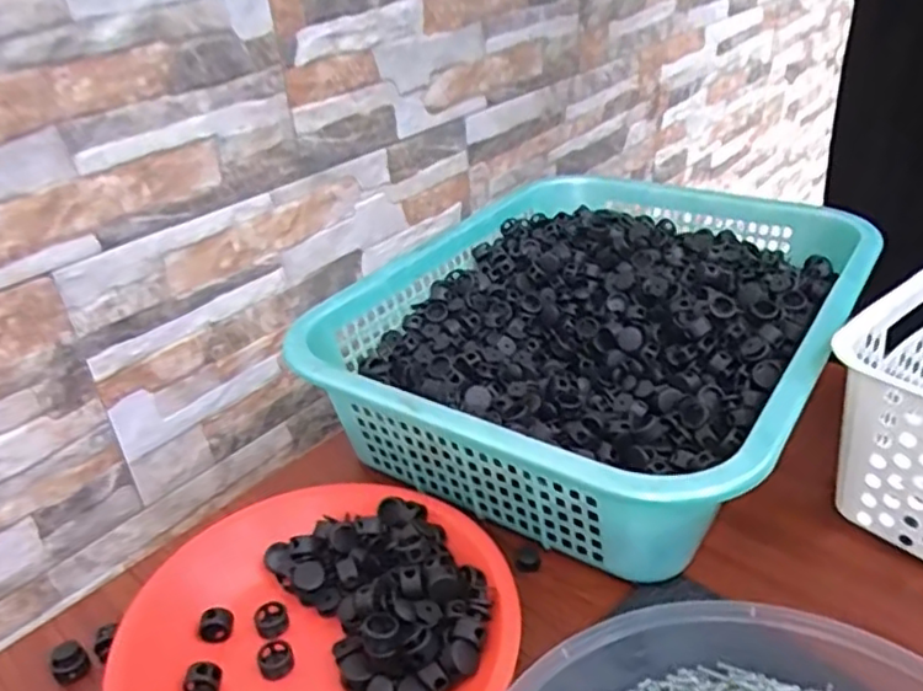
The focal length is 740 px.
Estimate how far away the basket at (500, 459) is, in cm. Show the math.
Edge pixels: (281, 355), (830, 355)
Physical size ≈ 39.7 cm
Size in pixels = 830 - 281 = 549 px
Depth = focal length × physical size / size in pixels = 740 × 39.7 / 549 = 53.5 cm
